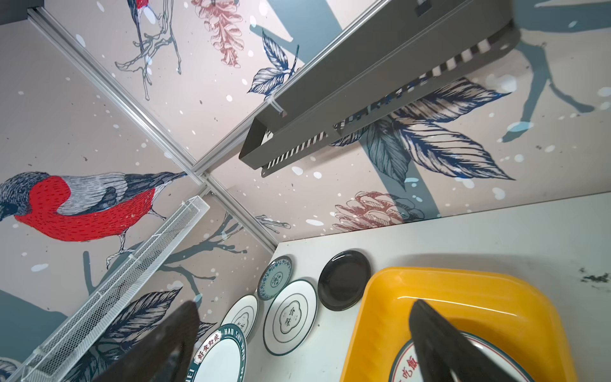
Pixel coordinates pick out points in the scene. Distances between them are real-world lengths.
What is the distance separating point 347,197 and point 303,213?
18.0cm

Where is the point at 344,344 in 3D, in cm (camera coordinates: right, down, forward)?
(8.4, 30.0, 44.0)

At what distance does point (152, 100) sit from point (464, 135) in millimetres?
804

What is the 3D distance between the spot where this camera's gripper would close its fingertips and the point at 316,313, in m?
0.500

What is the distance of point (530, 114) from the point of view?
0.340 meters

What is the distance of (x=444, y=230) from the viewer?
473 mm

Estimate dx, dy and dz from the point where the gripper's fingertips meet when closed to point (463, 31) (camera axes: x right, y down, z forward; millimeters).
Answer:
(138, -178, 90)

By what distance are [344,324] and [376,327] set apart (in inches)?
3.74

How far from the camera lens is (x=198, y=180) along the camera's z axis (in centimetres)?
76.6

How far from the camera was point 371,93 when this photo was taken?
247 mm

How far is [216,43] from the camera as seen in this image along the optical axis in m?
0.463

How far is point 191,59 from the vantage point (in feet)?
1.673

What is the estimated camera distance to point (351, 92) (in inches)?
9.86

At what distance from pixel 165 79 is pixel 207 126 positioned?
14.8 cm

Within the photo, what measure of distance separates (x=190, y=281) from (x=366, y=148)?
0.657 metres

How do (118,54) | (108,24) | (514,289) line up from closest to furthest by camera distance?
(514,289)
(108,24)
(118,54)

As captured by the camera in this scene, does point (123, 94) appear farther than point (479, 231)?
Yes

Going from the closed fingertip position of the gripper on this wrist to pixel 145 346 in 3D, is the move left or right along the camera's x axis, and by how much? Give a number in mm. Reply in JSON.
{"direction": "left", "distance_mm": 51}

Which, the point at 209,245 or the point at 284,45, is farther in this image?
the point at 209,245

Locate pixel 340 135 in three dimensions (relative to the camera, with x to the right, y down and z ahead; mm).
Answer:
(53, -71, 307)

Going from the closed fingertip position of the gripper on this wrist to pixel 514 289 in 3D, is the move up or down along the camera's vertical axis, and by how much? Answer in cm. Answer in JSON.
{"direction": "down", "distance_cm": 7.8}

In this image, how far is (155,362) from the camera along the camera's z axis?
69 millimetres

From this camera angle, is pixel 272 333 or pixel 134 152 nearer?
pixel 272 333

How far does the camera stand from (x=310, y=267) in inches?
26.20

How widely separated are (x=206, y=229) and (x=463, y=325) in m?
0.737

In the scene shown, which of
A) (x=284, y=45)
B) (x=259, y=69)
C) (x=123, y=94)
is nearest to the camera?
(x=284, y=45)

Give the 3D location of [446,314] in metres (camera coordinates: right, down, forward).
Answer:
(0.243, 0.200, 0.363)
